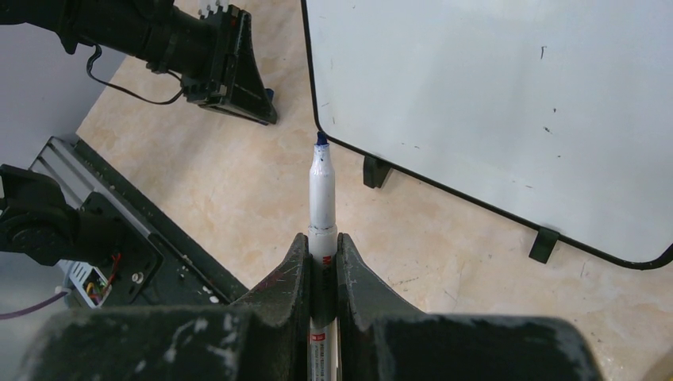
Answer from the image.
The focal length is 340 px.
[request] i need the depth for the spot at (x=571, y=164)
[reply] 21.5 centimetres.
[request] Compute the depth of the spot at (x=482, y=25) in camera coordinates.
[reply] 20.3 centimetres.
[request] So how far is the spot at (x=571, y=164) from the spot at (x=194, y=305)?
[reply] 38.4 centimetres.
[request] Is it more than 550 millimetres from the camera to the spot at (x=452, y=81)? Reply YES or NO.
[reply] NO.
